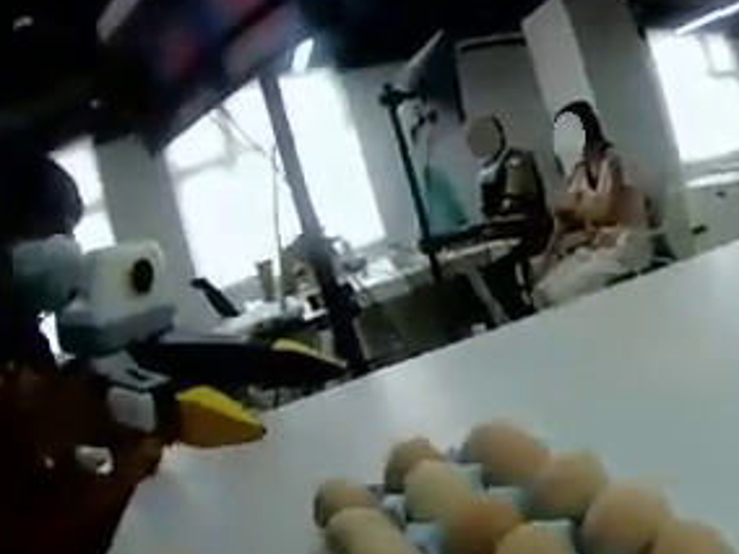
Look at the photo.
In this image, the depth of the spot at pixel (365, 290) is roughly 2.2 m.
In this image, the depth of the spot at pixel (76, 391) is roughly 0.3 m.
In this image, the depth of the spot at pixel (714, 131) is roughly 4.7 m.
In this image, the depth of the spot at pixel (498, 250) is roughly 2.3 m.
In this image, the depth of the spot at pixel (274, 464) is roughly 0.5 m.
